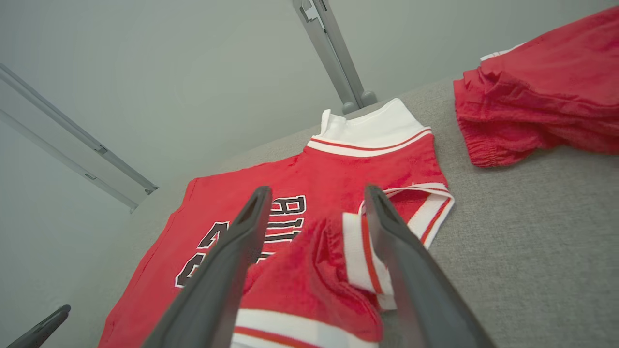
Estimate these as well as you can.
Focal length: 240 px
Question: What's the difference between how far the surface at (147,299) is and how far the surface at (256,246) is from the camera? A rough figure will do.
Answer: Around 203 millimetres

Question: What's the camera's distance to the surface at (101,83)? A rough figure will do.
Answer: Around 740 millimetres

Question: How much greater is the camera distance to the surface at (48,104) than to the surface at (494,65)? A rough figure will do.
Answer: Around 626 millimetres

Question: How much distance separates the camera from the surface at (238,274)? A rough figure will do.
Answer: Around 72 millimetres

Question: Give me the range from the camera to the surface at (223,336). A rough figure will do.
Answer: Around 61 millimetres

